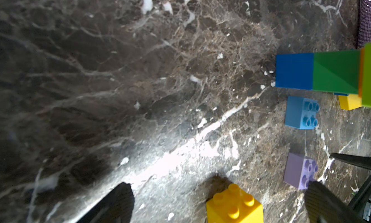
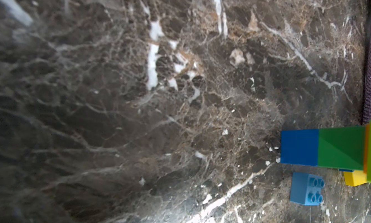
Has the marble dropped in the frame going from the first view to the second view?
Yes
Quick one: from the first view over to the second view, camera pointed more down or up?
Up
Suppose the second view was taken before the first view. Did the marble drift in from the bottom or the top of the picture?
The bottom
